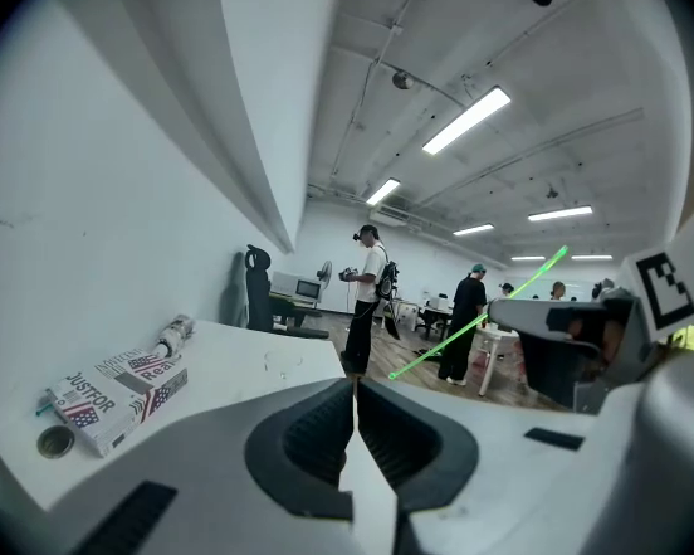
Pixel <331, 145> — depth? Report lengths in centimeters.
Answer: 283 centimeters
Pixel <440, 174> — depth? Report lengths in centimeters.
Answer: 325 centimeters
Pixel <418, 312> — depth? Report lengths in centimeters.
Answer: 490 centimeters
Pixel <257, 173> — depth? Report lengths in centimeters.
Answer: 83 centimeters
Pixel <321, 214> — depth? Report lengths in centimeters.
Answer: 493 centimeters
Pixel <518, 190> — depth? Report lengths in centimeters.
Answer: 299 centimeters
